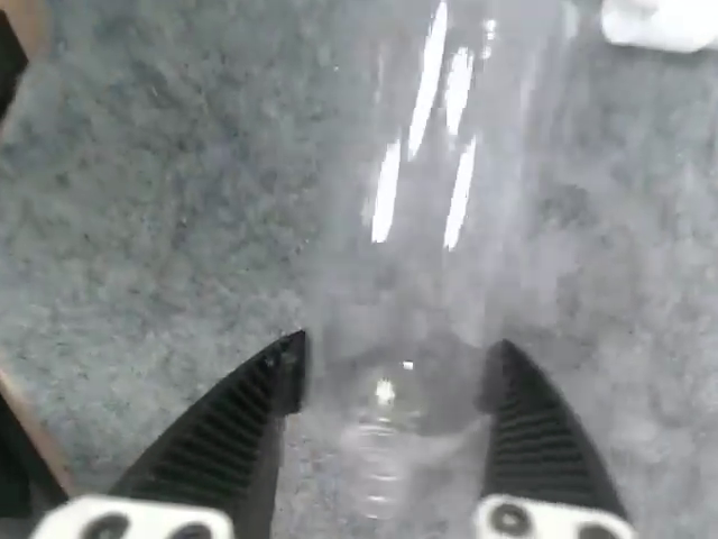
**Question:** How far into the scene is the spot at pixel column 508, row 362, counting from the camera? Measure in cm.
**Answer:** 12.3

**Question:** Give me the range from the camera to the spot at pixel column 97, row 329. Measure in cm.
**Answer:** 13.3

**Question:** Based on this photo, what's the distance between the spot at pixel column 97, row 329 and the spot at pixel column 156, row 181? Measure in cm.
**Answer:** 4.4

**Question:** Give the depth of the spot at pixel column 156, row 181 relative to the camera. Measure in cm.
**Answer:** 12.1

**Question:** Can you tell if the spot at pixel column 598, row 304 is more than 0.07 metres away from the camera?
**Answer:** Yes.

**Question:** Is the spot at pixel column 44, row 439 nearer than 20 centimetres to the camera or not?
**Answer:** Yes.

